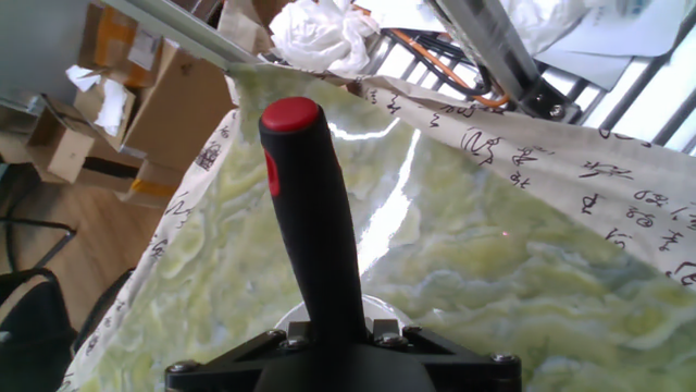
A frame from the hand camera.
1. How much distance separates the camera from the point at (164, 321)?
635 millimeters.
2. In terms of distance from the camera, does the point at (397, 130) exceed the point at (641, 274)?
Yes.
3. I'd like to know the distance between the point at (164, 321) and the point at (546, 342).
465 millimeters.
4. Work out how far the point at (191, 131) is from the camera's viewpoint.
1695 millimeters.
5. distance camera the point at (207, 352)
587 millimeters.
6. What is the distance between the camera and the point at (546, 342)?
400 millimeters.
7. How much distance separates the camera from the point at (628, 272)?
380 millimeters.
